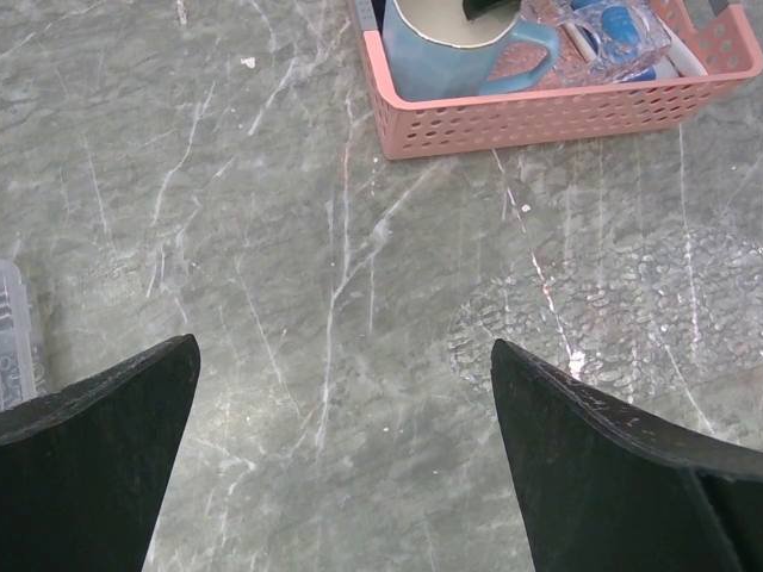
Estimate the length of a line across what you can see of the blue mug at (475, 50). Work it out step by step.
True span ~ 11.4 cm
Opposite edges: (385, 50), (559, 50)
Apparent span = 559 - 385 = 174 px
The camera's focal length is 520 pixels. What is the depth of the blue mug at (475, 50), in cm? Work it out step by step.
Depth = focal length * true span / apparent span = 520 * 11.4 / 174 = 34.1 cm
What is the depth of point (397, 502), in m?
0.347
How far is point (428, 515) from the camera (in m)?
0.347
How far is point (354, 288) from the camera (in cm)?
38.5
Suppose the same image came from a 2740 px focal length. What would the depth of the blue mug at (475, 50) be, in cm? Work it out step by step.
Depth = focal length * true span / apparent span = 2740 * 11.4 / 174 = 179.5 cm
